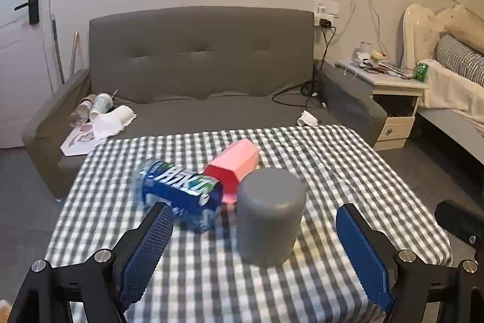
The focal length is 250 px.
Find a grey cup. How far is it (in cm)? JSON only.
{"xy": [271, 217], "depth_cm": 21.4}
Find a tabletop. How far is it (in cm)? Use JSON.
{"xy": [303, 290], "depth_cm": 23.2}
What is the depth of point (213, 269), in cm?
25.3
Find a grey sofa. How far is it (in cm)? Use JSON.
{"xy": [199, 75], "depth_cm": 114.5}
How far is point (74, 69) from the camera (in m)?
1.06
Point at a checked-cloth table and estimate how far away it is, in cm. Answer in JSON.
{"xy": [263, 286], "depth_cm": 23.8}
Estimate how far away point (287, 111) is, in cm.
109.2
